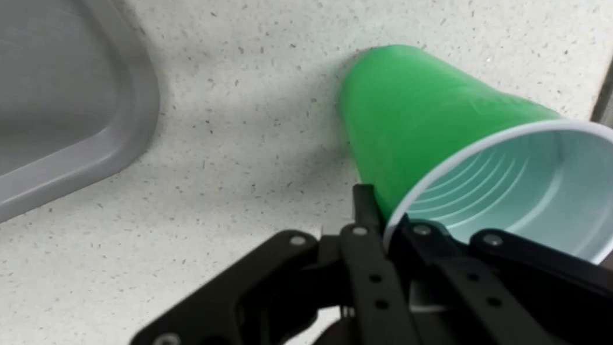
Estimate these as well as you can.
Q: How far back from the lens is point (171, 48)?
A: 21.8 centimeters
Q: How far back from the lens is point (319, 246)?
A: 12.6 centimeters
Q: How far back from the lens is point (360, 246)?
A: 11.3 centimeters
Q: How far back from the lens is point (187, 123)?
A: 24.2 centimeters
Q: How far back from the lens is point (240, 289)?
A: 9.9 centimeters
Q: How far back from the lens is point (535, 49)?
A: 24.8 centimeters
